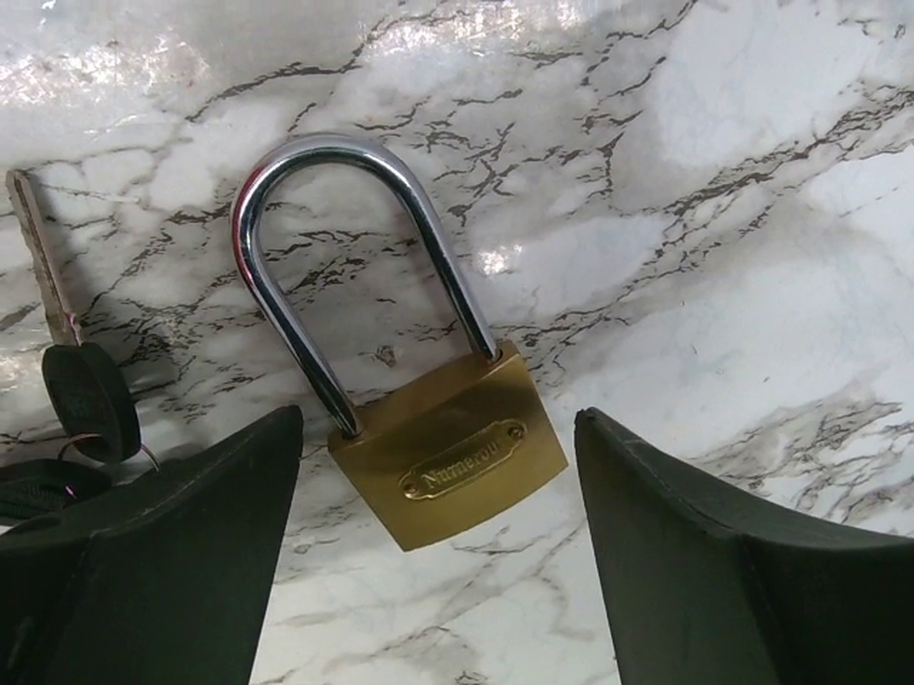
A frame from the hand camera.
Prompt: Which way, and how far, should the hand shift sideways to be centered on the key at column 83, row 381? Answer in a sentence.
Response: With respect to the gripper tips, the lateral displacement of the key at column 83, row 381 is 3.0 inches to the left.

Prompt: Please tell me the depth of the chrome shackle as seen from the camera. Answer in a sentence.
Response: The chrome shackle has a depth from the camera of 4.9 inches.

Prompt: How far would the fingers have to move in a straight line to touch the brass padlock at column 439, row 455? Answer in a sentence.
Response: The gap between the jaw tips and the brass padlock is about 0.4 inches.

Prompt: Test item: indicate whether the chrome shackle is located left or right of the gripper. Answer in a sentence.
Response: In this image, the chrome shackle sits on the gripper's left.

